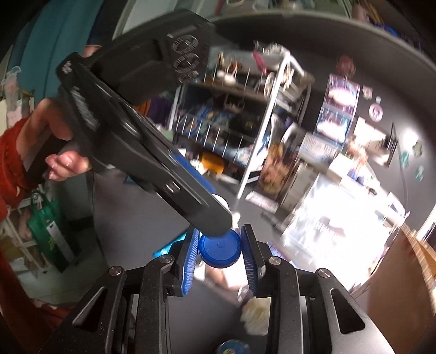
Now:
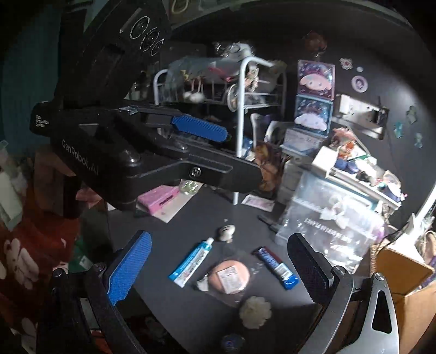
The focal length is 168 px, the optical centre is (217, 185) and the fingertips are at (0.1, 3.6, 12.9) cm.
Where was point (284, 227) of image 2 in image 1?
[291, 228]
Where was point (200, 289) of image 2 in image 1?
[195, 277]
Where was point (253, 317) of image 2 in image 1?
[262, 320]
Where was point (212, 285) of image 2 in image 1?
[211, 274]
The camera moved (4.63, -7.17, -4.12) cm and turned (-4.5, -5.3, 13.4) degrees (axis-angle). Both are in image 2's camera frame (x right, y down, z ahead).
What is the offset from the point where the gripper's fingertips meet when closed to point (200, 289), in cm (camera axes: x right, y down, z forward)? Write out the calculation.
Same point in image 1: (195, 277)
Lens distortion: too large to triangulate
Estimated depth ≈ 25.0 cm
Right of the camera ≈ -3.0 cm
Down from the camera ≈ 18.0 cm
From the fingertips = (right, down, depth) − fingertips = (-3.0, 18.0, 25.0) − (0.1, 3.6, 12.9) = (-3.1, 14.4, 12.1) cm
Would closing now pinch that exact spot? no
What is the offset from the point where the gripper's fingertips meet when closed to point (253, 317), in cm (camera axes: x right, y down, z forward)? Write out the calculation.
Same point in image 1: (262, 320)
Lens distortion: too large to triangulate
Estimated depth ≈ 19.2 cm
Right of the camera ≈ 5.5 cm
Down from the camera ≈ 20.0 cm
From the fingertips = (right, down, depth) − fingertips = (5.5, 20.0, 19.2) − (0.1, 3.6, 12.9) = (5.4, 16.4, 6.3) cm
Would closing now pinch that exact spot? no
